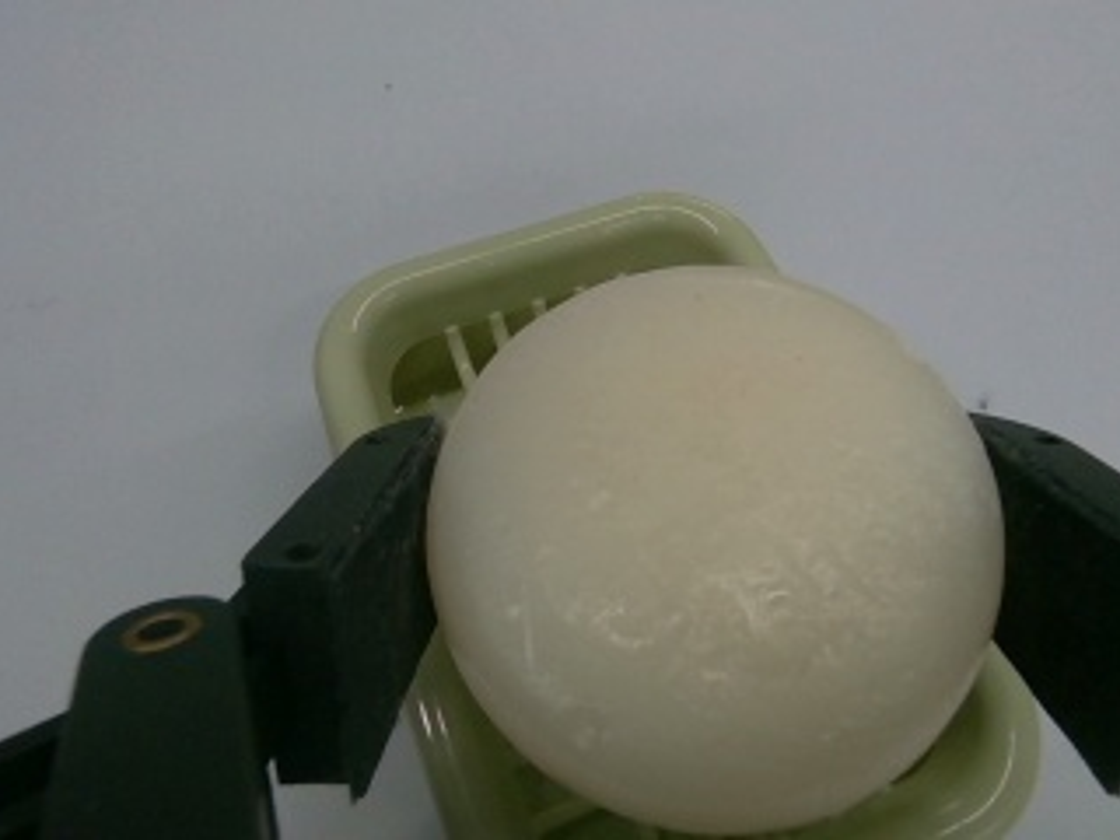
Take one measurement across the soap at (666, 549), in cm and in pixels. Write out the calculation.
Actual size ~ 5.9 cm
Edges: (432, 549), (1002, 549)
Apparent size = 1002 - 432 = 570 px
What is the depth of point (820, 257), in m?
0.184
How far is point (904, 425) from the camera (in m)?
0.079
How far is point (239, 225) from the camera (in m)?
0.179
